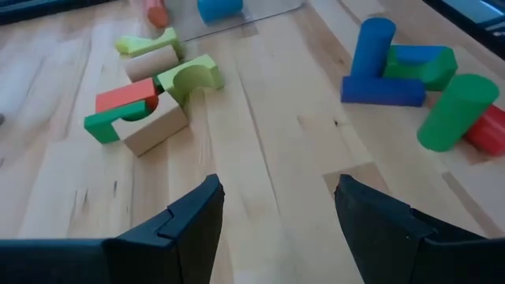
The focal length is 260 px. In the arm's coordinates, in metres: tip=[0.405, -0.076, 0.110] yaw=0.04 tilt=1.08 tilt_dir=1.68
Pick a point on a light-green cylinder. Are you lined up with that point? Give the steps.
Light-green cylinder: at (470, 94)
Where the gripper would land, going straight down: (288, 260)
Gap right in the image ~ 0.135 m
Gap up in the image ~ 0.082 m
Image right, in the arm's axes = (cos(yaw), sin(yaw)) = (cos(0.04), sin(0.04)) = (0.999, 0.040)
Image up, in the arm's axes = (-sin(yaw), cos(yaw)) = (-0.040, 0.999)
Move = gap right * image right + gap up * image up = 0.135 * (0.999, 0.040) + 0.082 * (-0.040, 0.999) = (0.132, 0.087) m
New position = tip + move = (0.405, -0.076) + (0.132, 0.087) = (0.537, 0.011) m
Distance to move = sqrt(0.132**2 + 0.087**2) = 0.158 m
Lined up (within 0.02 m)? 0.158 >= 0.02, so no
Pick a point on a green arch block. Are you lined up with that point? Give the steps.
Green arch block: at (435, 72)
Where the gripper would land, going straight down: (288, 260)
Gap right in the image ~ 0.158 m
Gap up in the image ~ 0.157 m
Image right, in the arm's axes = (cos(yaw), sin(yaw)) = (cos(0.04), sin(0.04)) = (0.999, 0.040)
Image up, in the arm's axes = (-sin(yaw), cos(yaw)) = (-0.040, 0.999)
Move = gap right * image right + gap up * image up = 0.158 * (0.999, 0.040) + 0.157 * (-0.040, 0.999) = (0.152, 0.163) m
New position = tip + move = (0.405, -0.076) + (0.152, 0.163) = (0.557, 0.087) m
Distance to move = sqrt(0.152**2 + 0.163**2) = 0.223 m
Lined up (within 0.02 m)? 0.223 >= 0.02, so no
